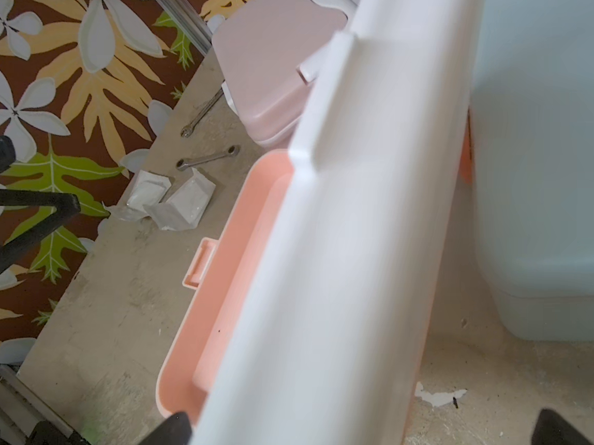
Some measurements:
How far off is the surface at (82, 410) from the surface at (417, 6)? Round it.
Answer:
62 cm
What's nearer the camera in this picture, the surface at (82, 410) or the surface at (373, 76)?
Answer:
the surface at (373, 76)
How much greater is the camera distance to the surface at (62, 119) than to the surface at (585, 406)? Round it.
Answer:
51 cm
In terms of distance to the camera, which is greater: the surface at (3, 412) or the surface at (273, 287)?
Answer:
the surface at (3, 412)
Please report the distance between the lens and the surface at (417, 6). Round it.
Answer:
8 cm
